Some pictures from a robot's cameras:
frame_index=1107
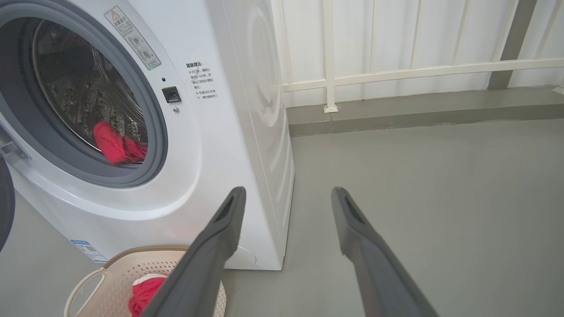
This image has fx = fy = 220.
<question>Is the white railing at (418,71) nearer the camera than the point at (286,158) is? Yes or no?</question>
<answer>no</answer>
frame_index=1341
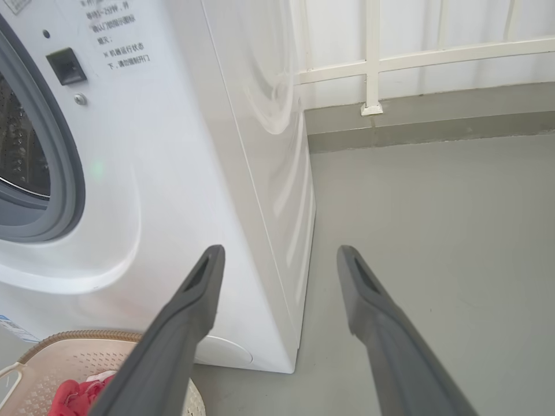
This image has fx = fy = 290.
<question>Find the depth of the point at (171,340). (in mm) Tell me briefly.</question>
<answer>67 millimeters.</answer>
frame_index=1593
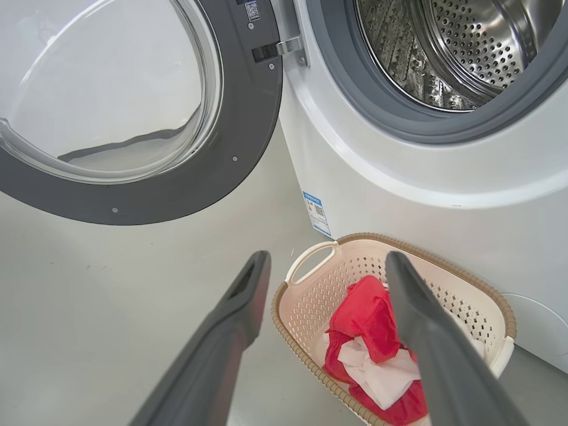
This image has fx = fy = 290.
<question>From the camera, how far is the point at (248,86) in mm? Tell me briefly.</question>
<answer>Depth: 460 millimeters.</answer>
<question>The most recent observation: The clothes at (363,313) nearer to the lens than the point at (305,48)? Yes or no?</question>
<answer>yes</answer>
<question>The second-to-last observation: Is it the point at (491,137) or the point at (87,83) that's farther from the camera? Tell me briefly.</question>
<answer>The farther one is the point at (491,137).</answer>
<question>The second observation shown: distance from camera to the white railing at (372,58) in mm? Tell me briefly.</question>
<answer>983 millimeters from the camera.</answer>
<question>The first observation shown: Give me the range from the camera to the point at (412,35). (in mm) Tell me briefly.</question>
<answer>Around 1025 millimeters.</answer>
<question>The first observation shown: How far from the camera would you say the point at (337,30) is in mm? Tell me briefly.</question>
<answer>It's about 1043 millimeters away.</answer>
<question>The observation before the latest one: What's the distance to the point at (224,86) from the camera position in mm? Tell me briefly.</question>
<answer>225 millimeters.</answer>
